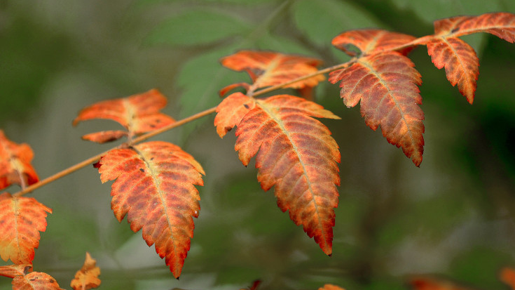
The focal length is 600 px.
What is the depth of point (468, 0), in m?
0.282
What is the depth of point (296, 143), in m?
0.181
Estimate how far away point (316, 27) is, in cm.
28.7
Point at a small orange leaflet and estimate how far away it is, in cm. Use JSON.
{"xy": [155, 195], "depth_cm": 17.9}
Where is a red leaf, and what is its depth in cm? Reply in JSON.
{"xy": [294, 160], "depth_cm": 17.7}
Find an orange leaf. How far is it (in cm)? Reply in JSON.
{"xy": [502, 29], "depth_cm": 19.7}
